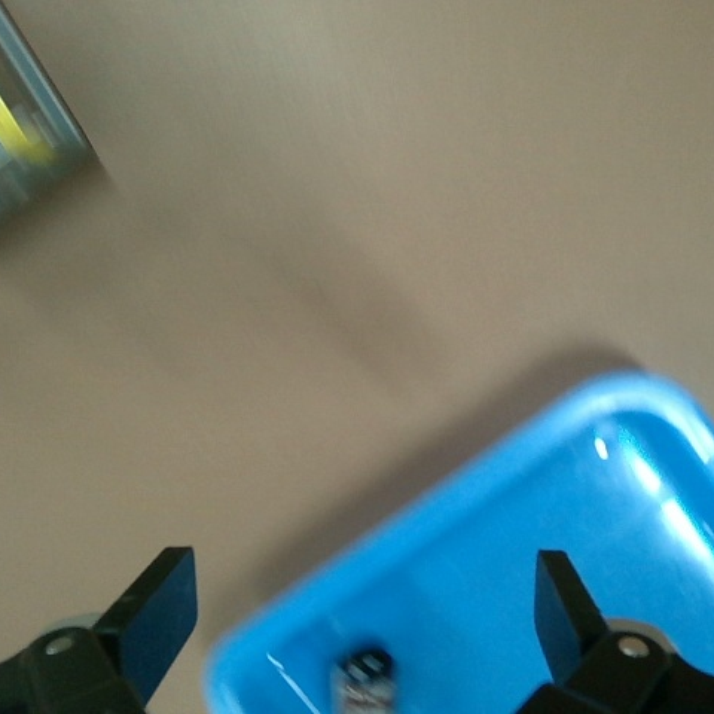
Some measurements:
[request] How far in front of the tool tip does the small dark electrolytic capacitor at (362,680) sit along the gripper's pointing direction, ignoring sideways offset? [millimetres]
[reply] 98mm.
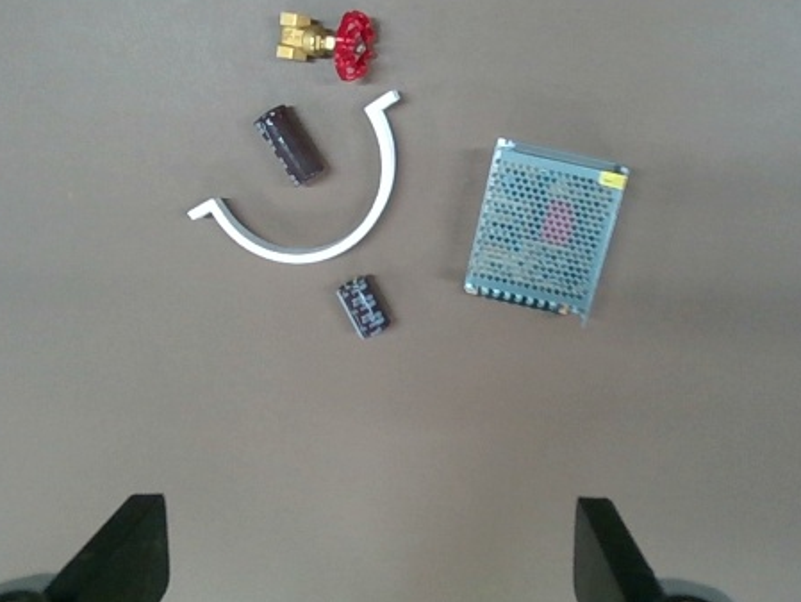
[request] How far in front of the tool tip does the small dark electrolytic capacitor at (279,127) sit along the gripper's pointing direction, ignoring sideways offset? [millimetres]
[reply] 396mm.
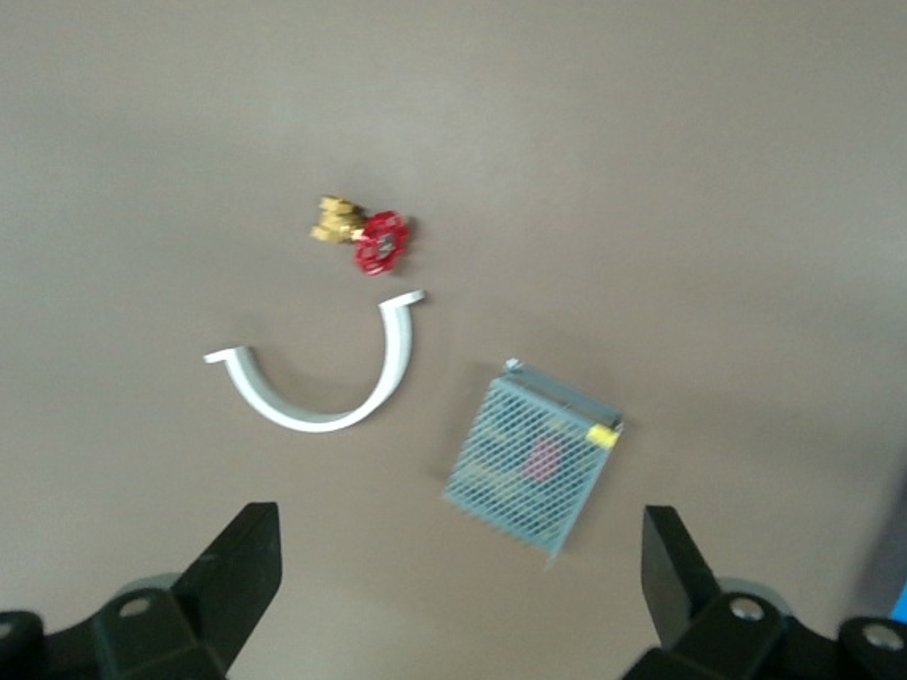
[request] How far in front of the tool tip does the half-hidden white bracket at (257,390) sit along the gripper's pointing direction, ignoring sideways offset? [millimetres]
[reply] 364mm.
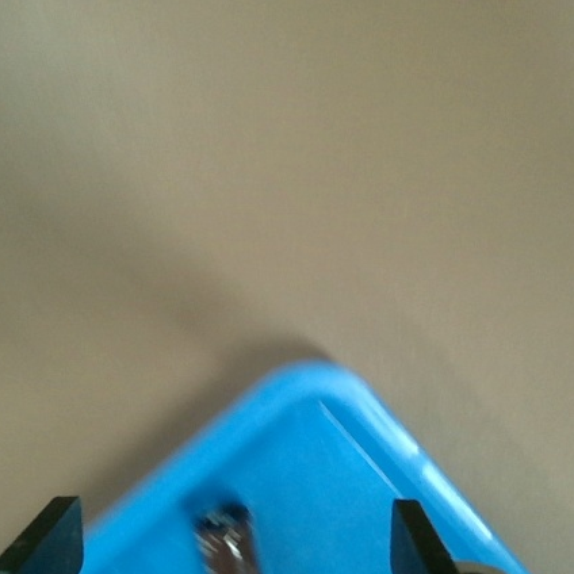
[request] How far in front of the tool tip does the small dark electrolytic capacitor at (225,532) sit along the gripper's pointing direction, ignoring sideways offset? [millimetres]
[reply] 83mm.
